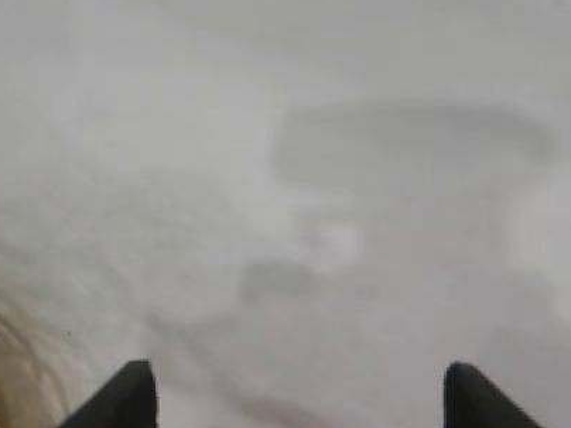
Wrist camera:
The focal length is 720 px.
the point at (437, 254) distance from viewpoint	25.7 cm
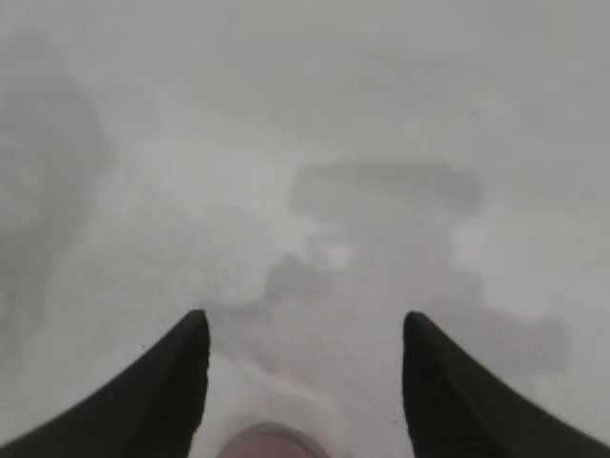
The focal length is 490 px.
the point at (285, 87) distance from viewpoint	26.6 cm
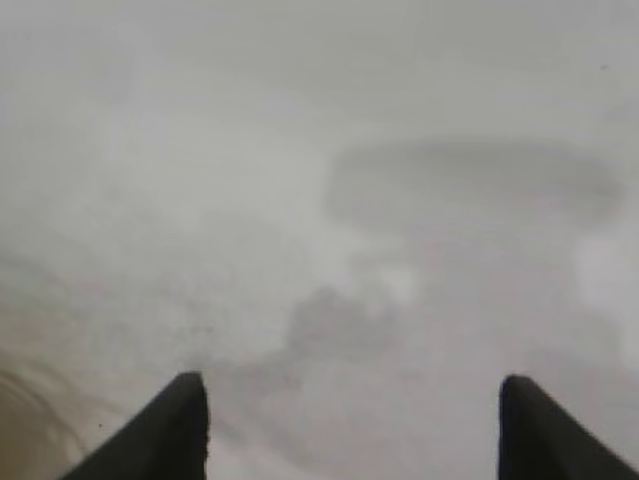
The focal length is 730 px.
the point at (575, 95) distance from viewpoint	24.2 cm
